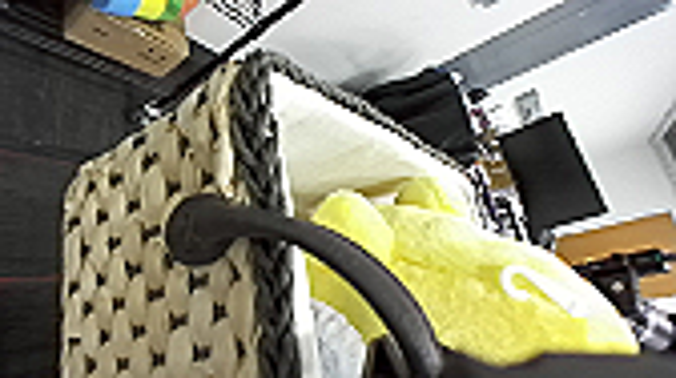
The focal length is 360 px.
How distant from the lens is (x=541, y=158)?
199.6 centimetres

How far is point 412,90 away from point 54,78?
136.2cm

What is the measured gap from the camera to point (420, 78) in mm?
1678

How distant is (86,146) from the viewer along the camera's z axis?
1.092 metres

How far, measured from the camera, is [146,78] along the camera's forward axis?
3.789ft

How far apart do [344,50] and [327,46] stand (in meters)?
0.087

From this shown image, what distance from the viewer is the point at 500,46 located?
1920mm

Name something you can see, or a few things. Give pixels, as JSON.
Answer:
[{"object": "basket", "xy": [171, 263]}, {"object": "handle", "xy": [319, 239]}]

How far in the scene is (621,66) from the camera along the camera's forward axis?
2.345 metres

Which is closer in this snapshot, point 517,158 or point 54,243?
point 54,243

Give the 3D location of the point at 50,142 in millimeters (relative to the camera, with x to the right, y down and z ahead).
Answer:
(-799, -159, 1011)

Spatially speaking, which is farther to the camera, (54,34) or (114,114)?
(114,114)

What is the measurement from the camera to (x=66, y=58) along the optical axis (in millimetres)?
1120

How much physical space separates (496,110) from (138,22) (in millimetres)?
2377

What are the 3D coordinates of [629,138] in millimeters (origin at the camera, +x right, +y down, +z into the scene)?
(3002, -612, 3627)

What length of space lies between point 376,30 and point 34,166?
140.0 centimetres

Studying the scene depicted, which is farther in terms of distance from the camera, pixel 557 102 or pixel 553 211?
pixel 557 102

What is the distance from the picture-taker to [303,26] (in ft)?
5.133
